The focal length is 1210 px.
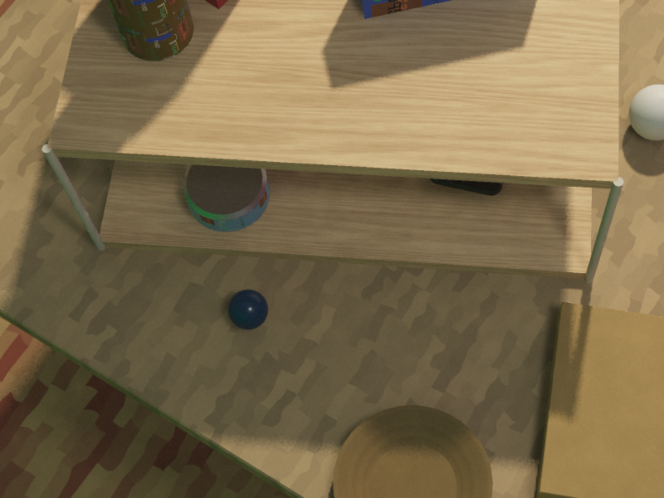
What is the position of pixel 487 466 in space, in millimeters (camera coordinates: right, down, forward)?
(141, 197, 1101)

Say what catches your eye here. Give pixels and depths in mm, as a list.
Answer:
- can [226,196]: 1207 mm
- ball [247,310]: 1164 mm

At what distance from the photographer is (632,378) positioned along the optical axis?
43.63 inches

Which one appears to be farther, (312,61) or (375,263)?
(375,263)

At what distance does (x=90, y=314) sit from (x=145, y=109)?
24.6 cm

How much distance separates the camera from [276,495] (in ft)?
6.256

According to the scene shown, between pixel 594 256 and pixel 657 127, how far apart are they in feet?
0.558

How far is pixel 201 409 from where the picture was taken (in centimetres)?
116.4

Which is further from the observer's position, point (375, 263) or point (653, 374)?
point (375, 263)

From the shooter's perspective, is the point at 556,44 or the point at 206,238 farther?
the point at 206,238

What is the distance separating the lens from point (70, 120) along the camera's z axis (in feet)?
3.531

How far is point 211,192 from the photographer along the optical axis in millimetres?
1209

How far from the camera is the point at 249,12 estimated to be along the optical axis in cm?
111.4

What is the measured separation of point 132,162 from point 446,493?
472 millimetres

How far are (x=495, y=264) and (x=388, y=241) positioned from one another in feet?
0.353

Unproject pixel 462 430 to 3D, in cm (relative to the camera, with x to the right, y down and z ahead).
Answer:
(12.0, 16.7, 111.8)

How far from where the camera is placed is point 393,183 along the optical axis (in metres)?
1.240

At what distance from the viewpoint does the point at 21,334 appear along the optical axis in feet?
6.743
